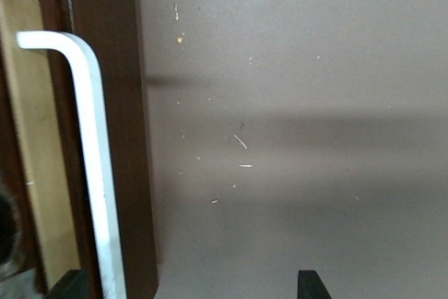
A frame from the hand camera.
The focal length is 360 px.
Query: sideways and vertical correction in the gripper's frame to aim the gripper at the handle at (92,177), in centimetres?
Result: 5.0 cm left, 4.4 cm up
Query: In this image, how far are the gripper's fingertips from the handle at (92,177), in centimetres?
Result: 6.9 cm
